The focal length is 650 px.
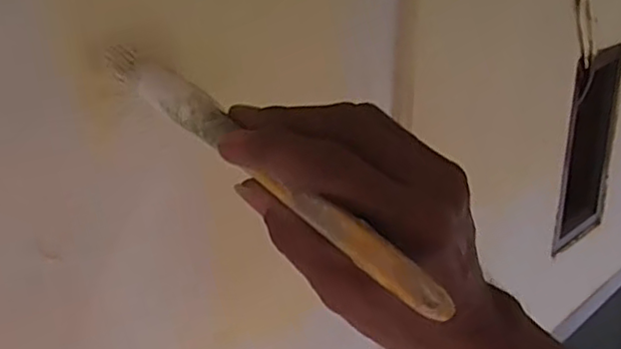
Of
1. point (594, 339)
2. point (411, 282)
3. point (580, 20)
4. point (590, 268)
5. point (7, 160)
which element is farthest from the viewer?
point (594, 339)

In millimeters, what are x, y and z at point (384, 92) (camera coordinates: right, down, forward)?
(55, -61, 484)

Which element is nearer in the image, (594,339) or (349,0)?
(349,0)

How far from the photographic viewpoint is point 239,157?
260 mm

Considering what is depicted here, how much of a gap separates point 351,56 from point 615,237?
840mm

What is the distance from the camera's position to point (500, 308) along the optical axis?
11.58 inches

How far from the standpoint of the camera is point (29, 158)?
58.1cm

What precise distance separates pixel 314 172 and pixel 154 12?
0.28 m

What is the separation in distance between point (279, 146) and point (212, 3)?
0.24 m

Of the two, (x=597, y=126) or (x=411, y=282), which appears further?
(x=597, y=126)

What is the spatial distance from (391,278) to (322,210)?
3.8 cm

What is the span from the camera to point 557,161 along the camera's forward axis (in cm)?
79.3

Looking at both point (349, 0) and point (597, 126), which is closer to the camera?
point (349, 0)

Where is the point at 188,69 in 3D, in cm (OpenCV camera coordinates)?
(-8.7, -7.5, 46.3)

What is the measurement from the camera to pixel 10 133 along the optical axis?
0.59 metres

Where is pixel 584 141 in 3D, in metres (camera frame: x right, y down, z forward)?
(0.375, -0.046, 0.896)

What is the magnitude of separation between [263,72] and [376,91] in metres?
0.08

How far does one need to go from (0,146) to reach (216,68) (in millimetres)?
247

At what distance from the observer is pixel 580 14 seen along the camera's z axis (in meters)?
0.71

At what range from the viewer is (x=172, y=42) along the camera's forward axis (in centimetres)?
46.4

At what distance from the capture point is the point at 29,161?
1.902ft

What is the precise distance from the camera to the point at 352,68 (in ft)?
1.53

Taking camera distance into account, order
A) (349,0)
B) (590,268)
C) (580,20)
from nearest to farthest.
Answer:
(349,0), (580,20), (590,268)
